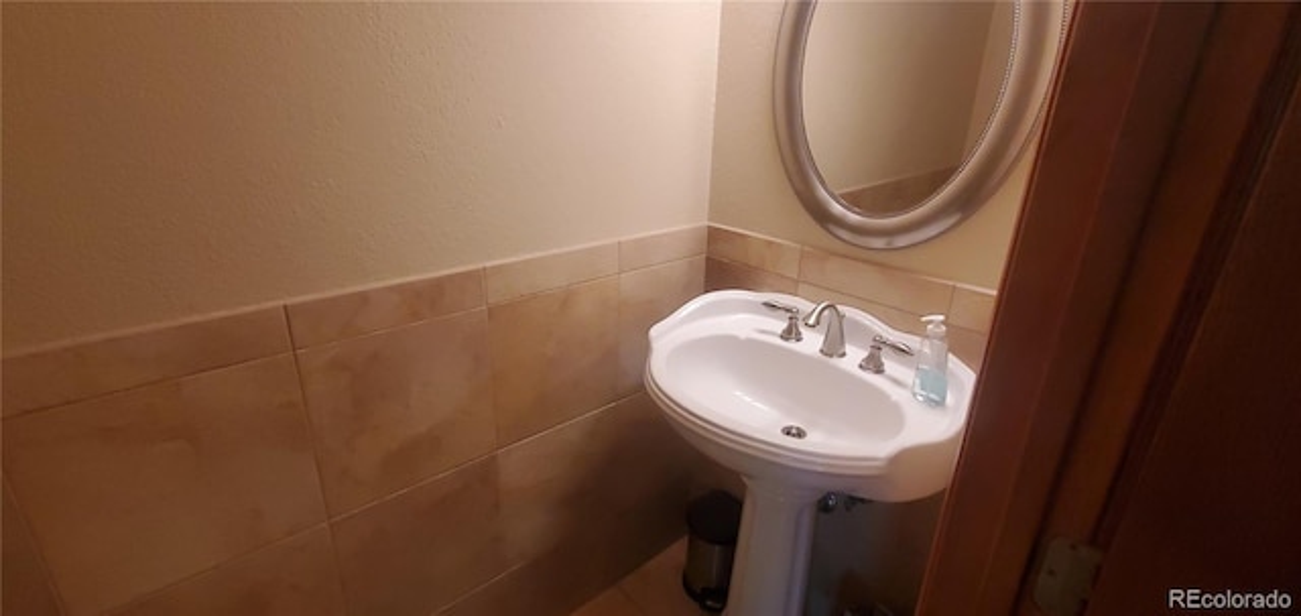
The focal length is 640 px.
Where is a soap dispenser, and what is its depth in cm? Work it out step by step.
Position in the image: (932, 364)
Opposite edges: (932, 405), (936, 316)
Apparent size = √((936 − 932)² + (405 − 316)²) = 89 px
Actual size ≈ 16.0 cm
Depth = focal length × actual size ÷ apparent size = 640 × 16.0 ÷ 89 = 115.1 cm
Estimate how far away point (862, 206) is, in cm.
132.1
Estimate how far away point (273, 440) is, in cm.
105.4
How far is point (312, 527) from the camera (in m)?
1.13
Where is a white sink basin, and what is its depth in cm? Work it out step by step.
Position in the image: (806, 393)
Opposite edges: (651, 348), (956, 454)
Apparent size = √((956 − 651)² + (454 − 348)²) = 323 px
Actual size ≈ 63.6 cm
Depth = focal length × actual size ÷ apparent size = 640 × 63.6 ÷ 323 = 126.0 cm
